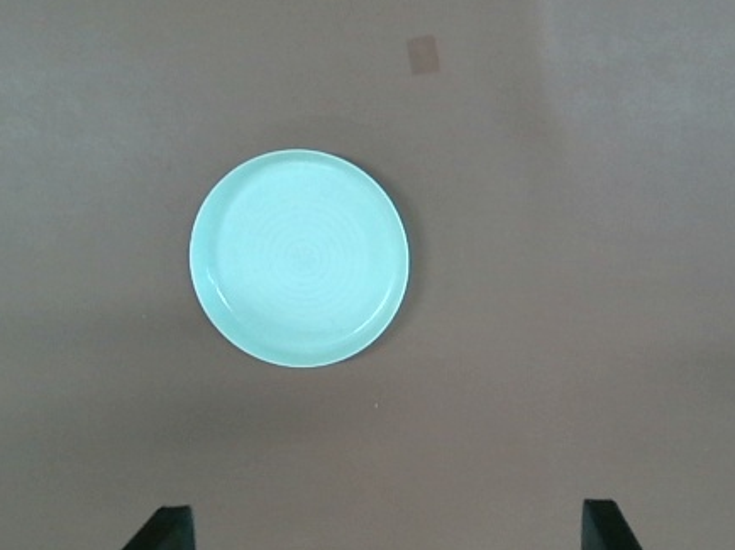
From the wrist cam's point of view, where is the plate located at 297,241 relative to the gripper's aim, horizontally and vertically, in centimetres?
Answer: It needs 10.6 cm to the left and 4.9 cm up.
Need depth of the plate located at 297,241 from the camera. In centimetres, please.
Answer: It's roughly 56.2 cm from the lens.
